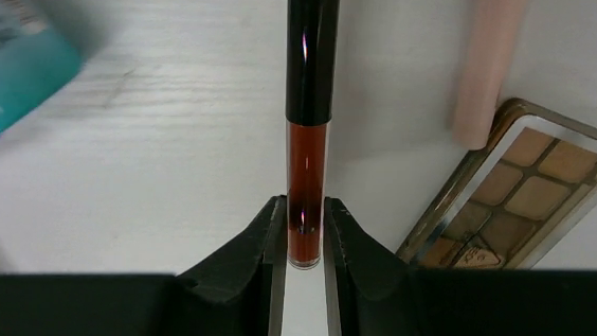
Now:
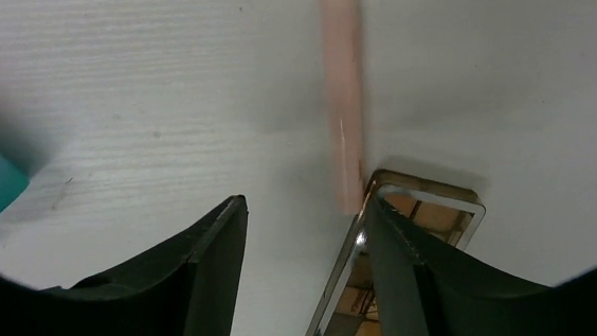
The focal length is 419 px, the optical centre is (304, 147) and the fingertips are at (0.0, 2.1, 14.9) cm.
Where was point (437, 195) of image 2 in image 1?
[584, 135]
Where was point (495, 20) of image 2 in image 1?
out of view
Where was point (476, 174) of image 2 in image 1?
out of view
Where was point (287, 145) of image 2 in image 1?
[408, 54]
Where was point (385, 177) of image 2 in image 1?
[525, 107]
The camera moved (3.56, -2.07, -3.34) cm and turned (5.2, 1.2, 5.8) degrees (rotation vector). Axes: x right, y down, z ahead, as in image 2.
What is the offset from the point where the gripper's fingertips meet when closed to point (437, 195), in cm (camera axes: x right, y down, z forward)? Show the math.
Same point in image 1: (584, 135)
Lens distortion: small
Corrected for the turn = (584, 135) rotated by (-5.2, -1.2, -5.8) degrees = (570, 145)
Parallax in x = 570 − 437 = 133 px
Pixels from centre = 570 − 304 = 266 px
Depth = (focal length × move right − pixels from centre × move ahead) / parallax = (419 × 3.56 − 266 × (-3.34)) / 133 = (1491.64 − (-888.44)) / 133 = 2380.08 / 133 = 17.9 cm
Right of the camera = (x − centre x) × depth / focal length = (437 − 304) × 17.9 / 419 = 5.7 cm
Down from the camera = (y − centre y) × depth / focal length = (195 − 147) × 17.9 / 419 = 2.1 cm
Offset = (right, down, depth) − fingertips = (5.7, 2.1, 17.9) − (0.0, 2.1, 14.9) = (5.7, 0.0, 3.0) cm
Between the fingers? no
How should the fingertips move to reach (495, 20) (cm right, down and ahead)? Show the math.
Same point in image 1: out of view, so can't triangulate
Depth ≈ 15.3 cm
Right of the camera = (x − centre x) × depth / focal length = (495 − 304) × 15.3 / 419 = 7.0 cm
Down from the camera = (y − centre y) × depth / focal length = (20 − 147) × 15.3 / 419 = -4.6 cm
Offset = (right, down, depth) − fingertips = (7.0, -4.6, 15.3) − (0.0, 2.1, 14.9) = (7.0, -6.7, 0.4) cm
Between the fingers? no
